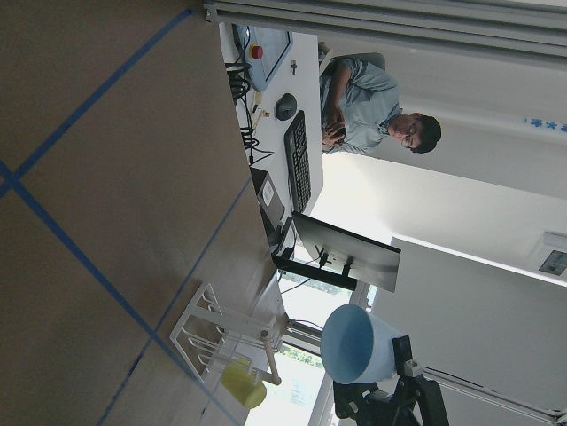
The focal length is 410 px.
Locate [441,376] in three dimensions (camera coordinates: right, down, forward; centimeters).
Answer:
(51.0, 52.1, 133.0)

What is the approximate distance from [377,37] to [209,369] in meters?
0.795

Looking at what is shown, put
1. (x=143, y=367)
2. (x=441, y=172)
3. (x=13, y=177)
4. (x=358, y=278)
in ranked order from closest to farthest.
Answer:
1. (x=13, y=177)
2. (x=143, y=367)
3. (x=358, y=278)
4. (x=441, y=172)

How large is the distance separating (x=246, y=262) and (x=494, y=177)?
5.803 ft

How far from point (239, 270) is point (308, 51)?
0.761 metres

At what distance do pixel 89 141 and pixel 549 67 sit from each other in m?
0.538

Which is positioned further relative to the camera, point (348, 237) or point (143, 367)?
point (348, 237)

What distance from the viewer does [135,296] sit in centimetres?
65.0

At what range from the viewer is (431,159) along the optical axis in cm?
237.1

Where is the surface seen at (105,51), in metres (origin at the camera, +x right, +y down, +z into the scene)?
(-0.206, -0.190, 0.477)

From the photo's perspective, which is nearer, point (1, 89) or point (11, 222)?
point (1, 89)

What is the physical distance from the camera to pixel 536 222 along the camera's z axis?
7.604 ft

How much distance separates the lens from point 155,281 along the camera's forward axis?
0.690 m

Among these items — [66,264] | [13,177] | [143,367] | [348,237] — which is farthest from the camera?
[348,237]

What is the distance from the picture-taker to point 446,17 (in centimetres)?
47.8

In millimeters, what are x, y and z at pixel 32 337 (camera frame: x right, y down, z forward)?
(-297, 144, 484)

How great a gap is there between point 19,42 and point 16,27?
0.51 inches

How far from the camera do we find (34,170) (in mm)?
433

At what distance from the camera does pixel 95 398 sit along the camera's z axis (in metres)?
0.618

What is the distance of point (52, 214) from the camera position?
0.468 metres

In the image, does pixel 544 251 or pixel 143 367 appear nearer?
pixel 143 367

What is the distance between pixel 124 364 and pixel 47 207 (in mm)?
324

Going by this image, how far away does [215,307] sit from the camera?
2.984 feet
